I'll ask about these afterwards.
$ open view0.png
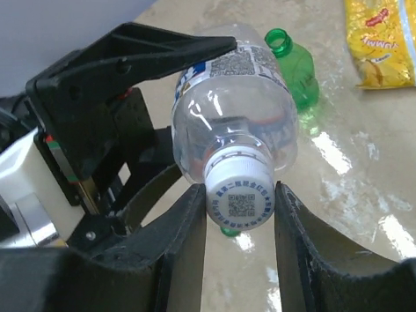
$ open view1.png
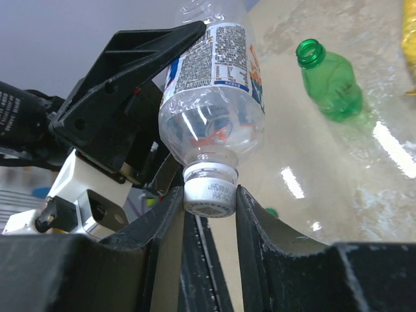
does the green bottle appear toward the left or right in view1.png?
Right
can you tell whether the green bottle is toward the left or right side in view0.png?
Right
